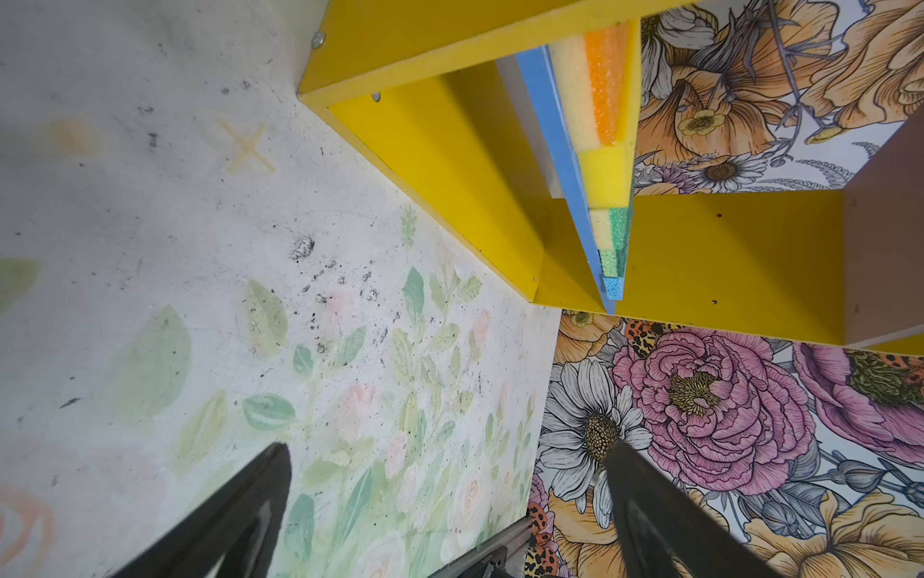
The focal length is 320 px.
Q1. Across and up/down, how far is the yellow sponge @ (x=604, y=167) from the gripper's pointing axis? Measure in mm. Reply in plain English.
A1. In the gripper frame, pointing the fingers straight at the yellow sponge @ (x=604, y=167) calls for a shift of 94 mm right and 57 mm up.

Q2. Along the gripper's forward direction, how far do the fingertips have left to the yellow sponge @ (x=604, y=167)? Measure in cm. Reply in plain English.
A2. Counting only the direction the gripper points, the yellow sponge @ (x=604, y=167) is ahead of the jaw tips by 13.6 cm.

